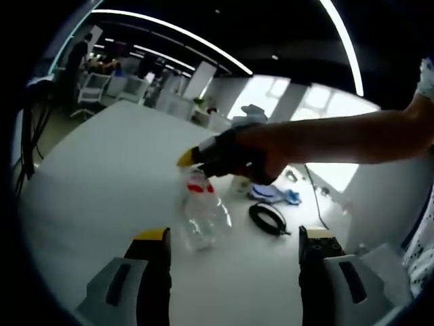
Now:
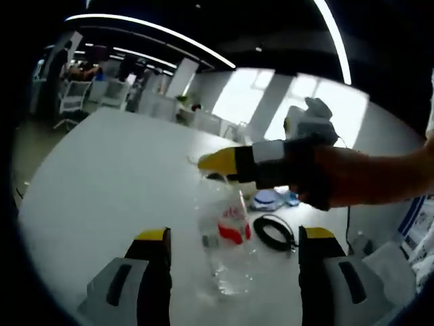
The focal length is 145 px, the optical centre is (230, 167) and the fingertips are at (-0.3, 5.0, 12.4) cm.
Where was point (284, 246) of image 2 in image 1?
[275, 231]
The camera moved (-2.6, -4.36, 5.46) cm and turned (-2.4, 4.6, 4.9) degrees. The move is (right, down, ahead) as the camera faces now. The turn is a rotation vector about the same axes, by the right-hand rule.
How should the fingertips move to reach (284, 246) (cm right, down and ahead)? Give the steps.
In image 1: (275, 231)
Lens distortion: too large to triangulate
Estimated depth ≈ 25.5 cm
Right of the camera ≈ 11.2 cm
Down from the camera ≈ 16.6 cm
From the fingertips = (right, down, depth) - fingertips = (11.2, 16.6, 25.5) - (-0.3, 5.0, 12.4) = (11.5, 11.6, 13.1) cm
Between the fingers? no
